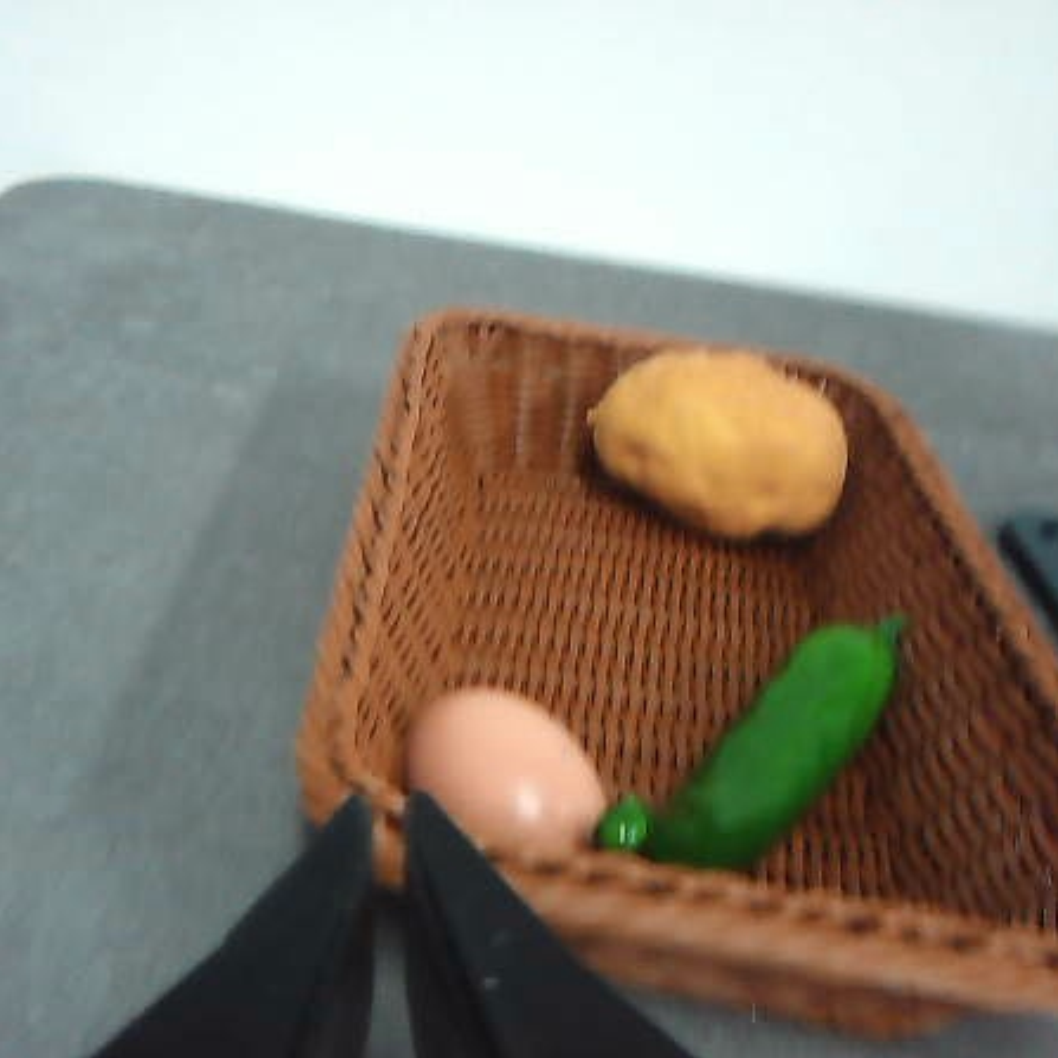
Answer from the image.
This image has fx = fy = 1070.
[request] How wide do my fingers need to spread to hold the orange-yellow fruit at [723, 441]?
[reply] Something like 9.4 centimetres.
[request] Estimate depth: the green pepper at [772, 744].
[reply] 28.7 centimetres or so.
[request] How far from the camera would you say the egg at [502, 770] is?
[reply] It's roughly 25.5 centimetres from the lens.
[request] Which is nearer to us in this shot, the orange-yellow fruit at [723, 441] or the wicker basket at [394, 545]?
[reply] That would be the wicker basket.
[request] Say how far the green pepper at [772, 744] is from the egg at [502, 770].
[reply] They're about 8.2 centimetres apart.
